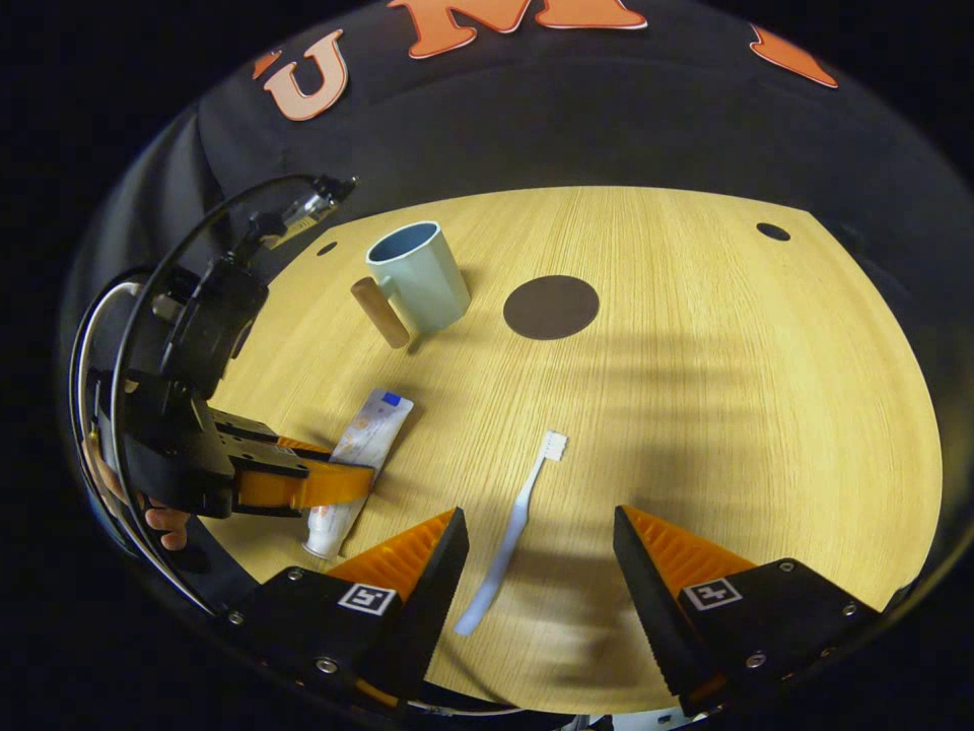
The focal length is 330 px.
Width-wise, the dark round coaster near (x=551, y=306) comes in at 9.5 cm.
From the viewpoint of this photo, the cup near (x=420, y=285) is 28.1 cm away.
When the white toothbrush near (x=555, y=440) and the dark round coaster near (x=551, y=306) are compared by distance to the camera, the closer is the white toothbrush.
